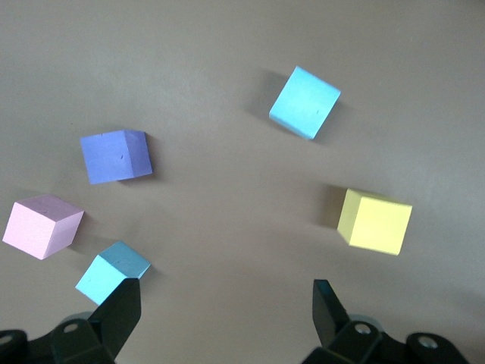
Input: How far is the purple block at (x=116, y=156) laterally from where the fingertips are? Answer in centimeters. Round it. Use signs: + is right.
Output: -15
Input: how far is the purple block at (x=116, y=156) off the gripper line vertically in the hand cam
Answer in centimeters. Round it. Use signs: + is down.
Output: -8
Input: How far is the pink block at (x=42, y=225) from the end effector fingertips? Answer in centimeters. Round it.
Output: 34
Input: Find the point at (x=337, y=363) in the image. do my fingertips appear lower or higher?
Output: higher
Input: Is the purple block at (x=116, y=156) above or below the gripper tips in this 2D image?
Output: above
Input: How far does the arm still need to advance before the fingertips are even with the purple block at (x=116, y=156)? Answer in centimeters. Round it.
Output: 21
